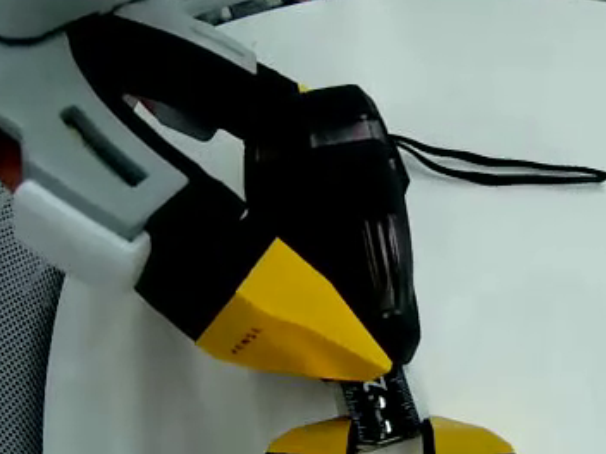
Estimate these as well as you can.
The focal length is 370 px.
Q: How far does the camera sit from the black tape measure at (x=343, y=219)? Round it.
A: 9 centimeters
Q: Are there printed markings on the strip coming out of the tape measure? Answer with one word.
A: Yes
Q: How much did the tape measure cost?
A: Can't tell from the photo.
Q: I need the actual distance from the black tape measure at (x=343, y=219) to the spot at (x=599, y=18), not the on-screen one. Round it.
A: 56 centimeters
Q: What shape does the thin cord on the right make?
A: It makes a long, narrow loop.
Q: Find the depth of the spot at (x=496, y=367). Round it.
A: 12 centimeters
